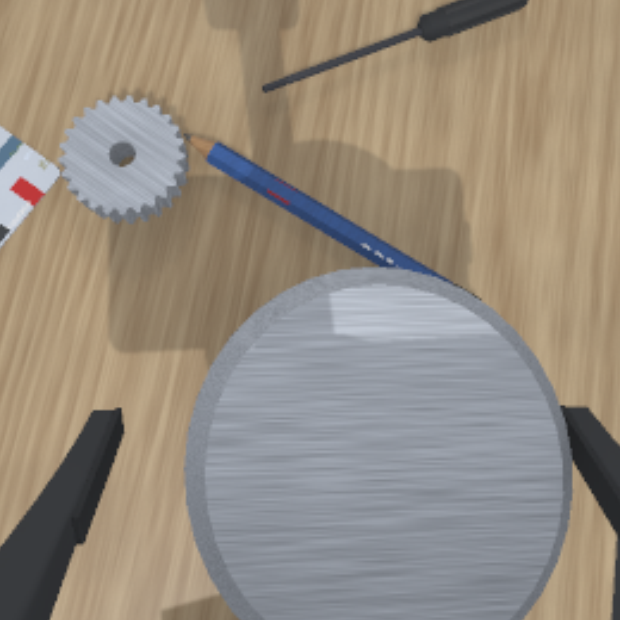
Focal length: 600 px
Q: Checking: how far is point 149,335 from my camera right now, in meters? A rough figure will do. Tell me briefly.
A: The distance from the camera to point 149,335 is 0.22 meters.
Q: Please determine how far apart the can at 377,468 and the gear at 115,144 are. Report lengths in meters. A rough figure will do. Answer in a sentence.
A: The direct distance between the can at 377,468 and the gear at 115,144 works out to 0.15 meters.
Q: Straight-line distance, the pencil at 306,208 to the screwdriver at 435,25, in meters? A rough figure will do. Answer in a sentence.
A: The 3D distance between the pencil at 306,208 and the screwdriver at 435,25 comes to 0.09 meters.
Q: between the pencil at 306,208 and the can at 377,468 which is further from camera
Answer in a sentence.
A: Comparing how far the pencil at 306,208 and the can at 377,468 are from the camera, the farther is the pencil.
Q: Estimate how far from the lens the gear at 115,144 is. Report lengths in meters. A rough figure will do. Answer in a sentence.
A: The estimated depth of the gear at 115,144 from the camera is 0.20 meters.
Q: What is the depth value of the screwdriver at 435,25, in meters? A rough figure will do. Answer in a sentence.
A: The distance between the lens and the screwdriver at 435,25 is 0.22 meters.
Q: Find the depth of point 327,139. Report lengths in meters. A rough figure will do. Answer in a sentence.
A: Relative to the camera, point 327,139 sits at a depth of 0.23 meters.
